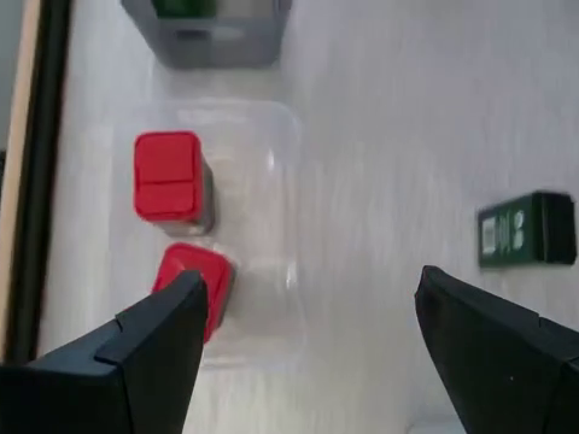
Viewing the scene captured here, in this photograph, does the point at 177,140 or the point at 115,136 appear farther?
the point at 115,136

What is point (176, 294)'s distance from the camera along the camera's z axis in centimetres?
8.6

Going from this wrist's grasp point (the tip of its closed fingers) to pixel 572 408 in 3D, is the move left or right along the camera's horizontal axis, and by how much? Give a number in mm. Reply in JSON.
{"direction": "right", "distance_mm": 35}

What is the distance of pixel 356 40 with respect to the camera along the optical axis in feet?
1.309

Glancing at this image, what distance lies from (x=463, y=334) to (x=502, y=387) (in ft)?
0.042

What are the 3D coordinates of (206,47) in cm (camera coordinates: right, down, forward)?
(-7.3, -15.0, 34.3)

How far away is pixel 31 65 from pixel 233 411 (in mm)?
353

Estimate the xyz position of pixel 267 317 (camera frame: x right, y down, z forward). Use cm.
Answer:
(-2.0, 8.8, 34.0)

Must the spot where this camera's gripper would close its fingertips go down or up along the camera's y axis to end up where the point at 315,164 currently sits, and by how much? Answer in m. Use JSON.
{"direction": "up", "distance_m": 0.070}

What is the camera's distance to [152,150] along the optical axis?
26.7 cm

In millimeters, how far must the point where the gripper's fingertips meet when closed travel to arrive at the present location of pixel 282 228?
247

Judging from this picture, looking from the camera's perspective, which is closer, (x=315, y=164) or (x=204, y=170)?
(x=204, y=170)

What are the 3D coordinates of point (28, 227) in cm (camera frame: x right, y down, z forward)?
(-22.2, 0.9, 32.1)

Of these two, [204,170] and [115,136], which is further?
[115,136]

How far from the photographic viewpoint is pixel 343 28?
40.0cm

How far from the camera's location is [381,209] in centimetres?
37.0

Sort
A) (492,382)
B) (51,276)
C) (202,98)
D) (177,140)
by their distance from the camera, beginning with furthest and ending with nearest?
(202,98), (51,276), (177,140), (492,382)

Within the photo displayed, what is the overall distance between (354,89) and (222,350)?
275 mm

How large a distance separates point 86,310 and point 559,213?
1.262ft

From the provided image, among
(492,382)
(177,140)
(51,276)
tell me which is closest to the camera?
(492,382)

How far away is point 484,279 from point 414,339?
3.48 inches

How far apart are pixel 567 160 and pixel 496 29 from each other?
155 mm

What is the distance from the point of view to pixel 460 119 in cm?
39.5

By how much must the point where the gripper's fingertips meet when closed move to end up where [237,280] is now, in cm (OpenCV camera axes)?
(-5.3, 3.6, 23.4)

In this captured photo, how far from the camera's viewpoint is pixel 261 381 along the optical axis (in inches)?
13.03

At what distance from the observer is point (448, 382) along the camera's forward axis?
0.297ft

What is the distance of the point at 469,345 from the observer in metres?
0.081
